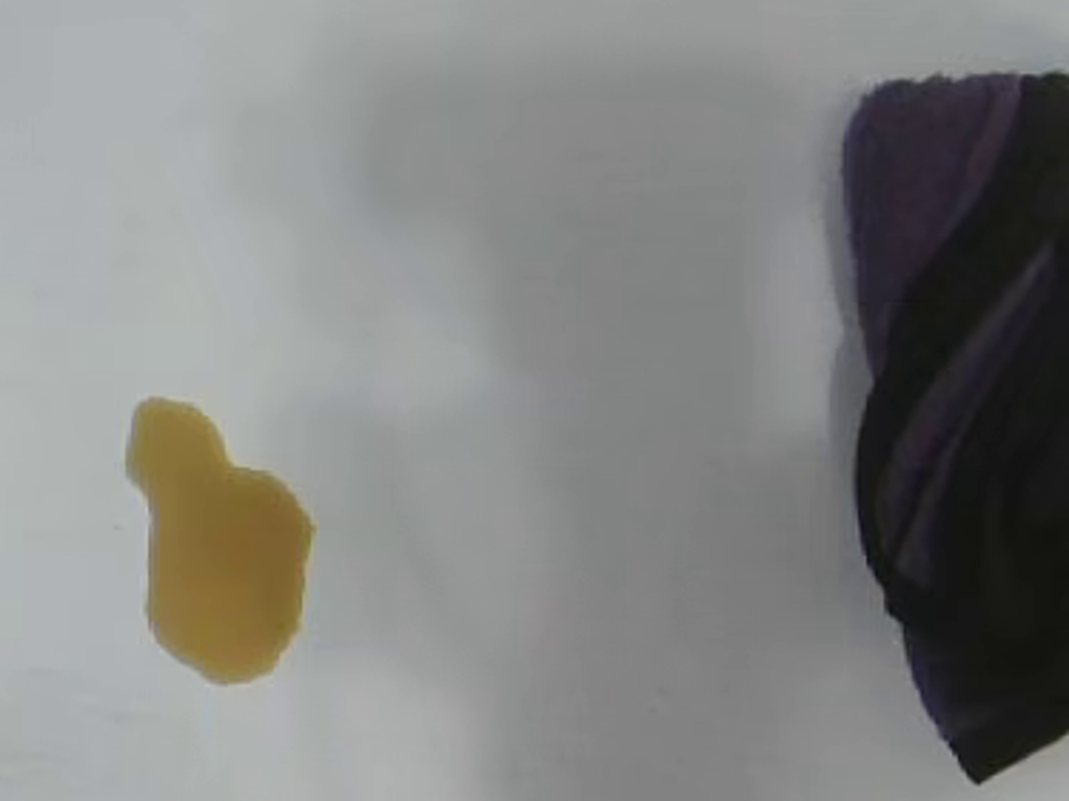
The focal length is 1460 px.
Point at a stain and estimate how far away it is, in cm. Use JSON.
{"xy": [232, 531], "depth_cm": 36.9}
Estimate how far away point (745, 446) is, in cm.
29.2
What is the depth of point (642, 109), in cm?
30.2
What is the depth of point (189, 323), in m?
0.375
